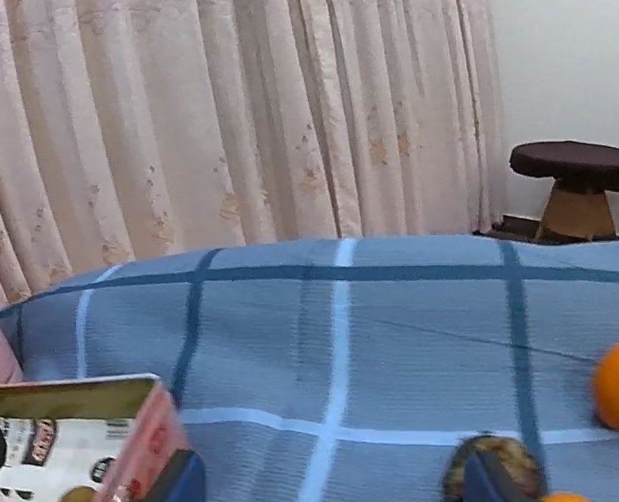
### How far does the spot at pixel x=391, y=55 lie from the point of view of this shot? No need to be exact.
1.7m

### Is the spot at pixel x=251, y=229 more than 3m from where the picture was taken? True or false?
false

### Between the spot at pixel x=169, y=310 and the spot at pixel x=234, y=74, which is further from where the shot was taken?
the spot at pixel x=234, y=74

### What's the range from the camera to the spot at pixel x=164, y=162? No need to be exact.
1.1m

### Identify the one closer to the camera: the spot at pixel x=38, y=425 or the spot at pixel x=366, y=224.
the spot at pixel x=38, y=425

